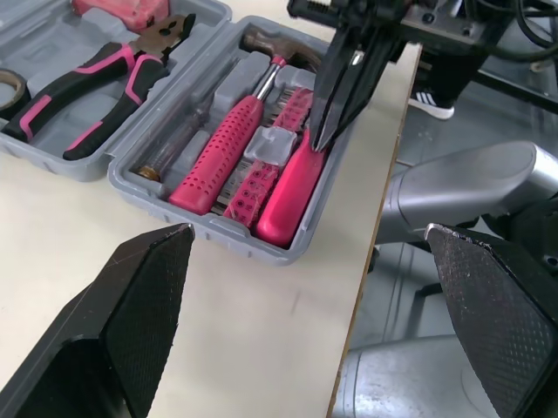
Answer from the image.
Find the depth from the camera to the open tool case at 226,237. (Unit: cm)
18.3
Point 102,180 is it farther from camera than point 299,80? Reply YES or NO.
NO
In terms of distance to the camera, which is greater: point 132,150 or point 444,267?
point 132,150
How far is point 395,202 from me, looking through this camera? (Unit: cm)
45.7
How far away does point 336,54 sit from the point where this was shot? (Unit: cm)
19.9
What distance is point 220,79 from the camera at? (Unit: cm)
25.9
